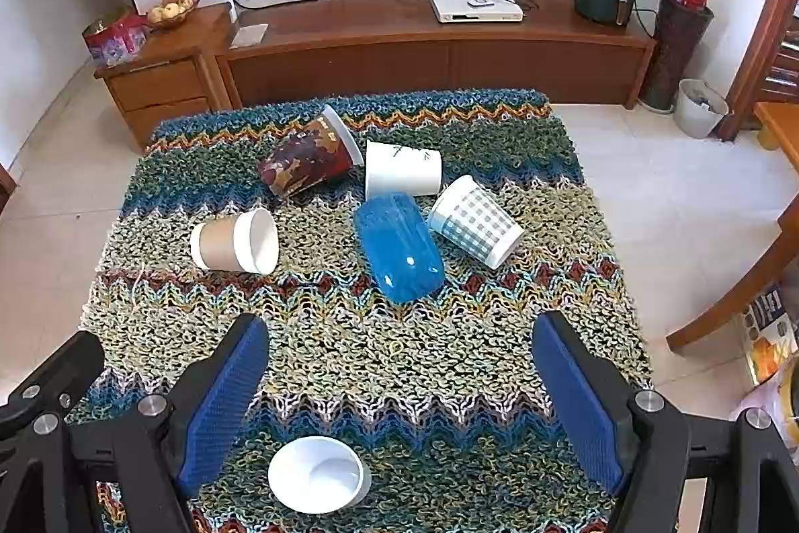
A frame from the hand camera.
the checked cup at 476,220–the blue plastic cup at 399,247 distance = 8.1 cm
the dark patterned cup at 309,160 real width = 7.2 cm
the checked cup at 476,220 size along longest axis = 8.9 cm
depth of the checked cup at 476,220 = 40.9 cm
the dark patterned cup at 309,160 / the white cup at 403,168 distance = 11.2 cm
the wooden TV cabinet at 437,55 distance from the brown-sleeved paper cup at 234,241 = 122.5 cm
